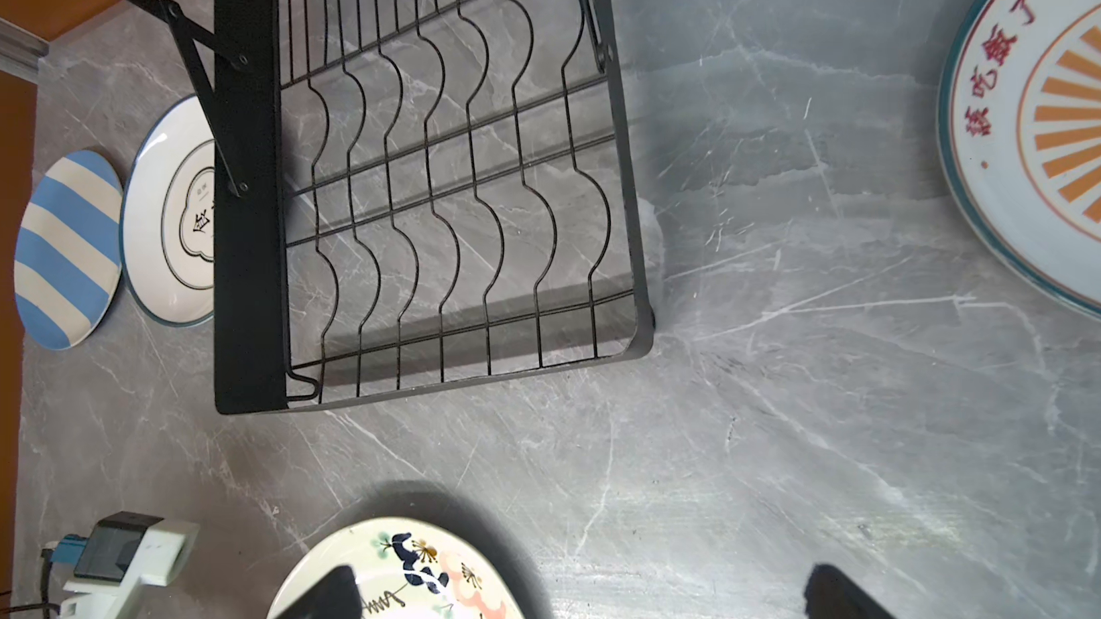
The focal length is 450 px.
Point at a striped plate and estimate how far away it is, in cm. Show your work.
Pixel: (68, 241)
Opposite edges: (66, 348), (70, 154)
Size in the image = √((70 - 66)² + (348 - 154)²) = 194 px
Actual size ≈ 20.4 cm
Distance from the camera = focal length · actual size / size in the image = 450 · 20.4 / 194 = 47.3 cm
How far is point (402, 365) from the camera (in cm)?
34.2
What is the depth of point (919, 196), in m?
0.242
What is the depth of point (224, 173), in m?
0.320
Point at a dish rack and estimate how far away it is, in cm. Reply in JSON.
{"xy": [430, 236], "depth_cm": 34.0}
